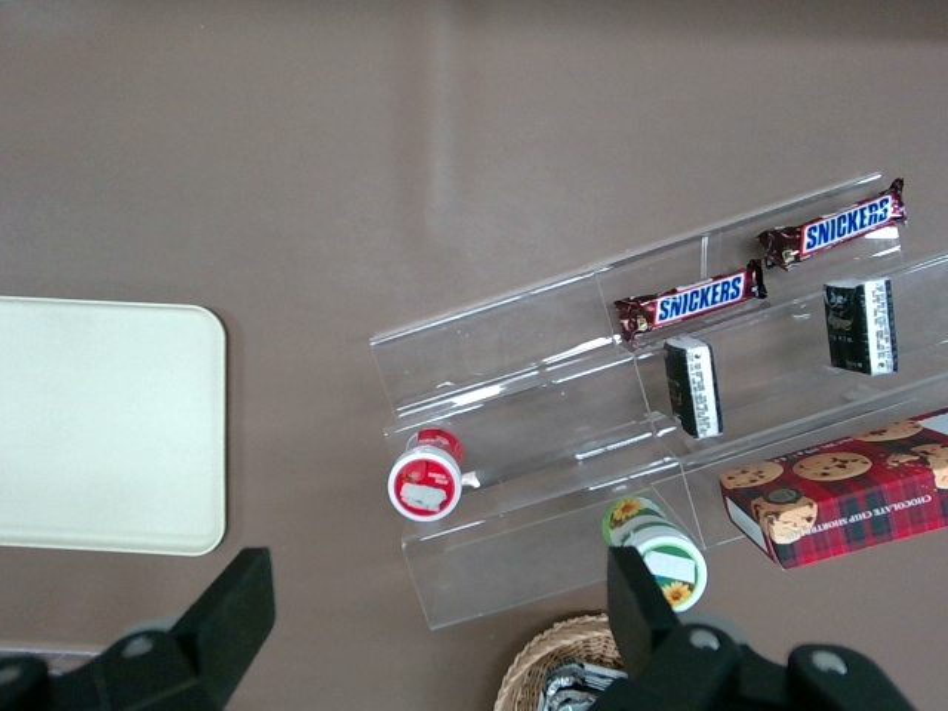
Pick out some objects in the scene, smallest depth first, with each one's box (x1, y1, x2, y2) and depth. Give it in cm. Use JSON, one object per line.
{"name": "white bottle green lid", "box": [603, 496, 708, 612], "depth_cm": 34.2}
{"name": "small black box", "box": [824, 277, 898, 375], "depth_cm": 43.0}
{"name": "white bottle red lid", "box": [388, 428, 464, 521], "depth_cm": 43.2}
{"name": "small black box", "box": [665, 336, 723, 438], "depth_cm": 43.9}
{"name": "chocolate candy bar", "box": [613, 259, 767, 341], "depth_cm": 50.0}
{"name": "clear acrylic display rack", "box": [370, 173, 948, 628], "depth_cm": 58.9}
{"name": "wicker basket", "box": [493, 613, 622, 711], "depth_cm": 60.4}

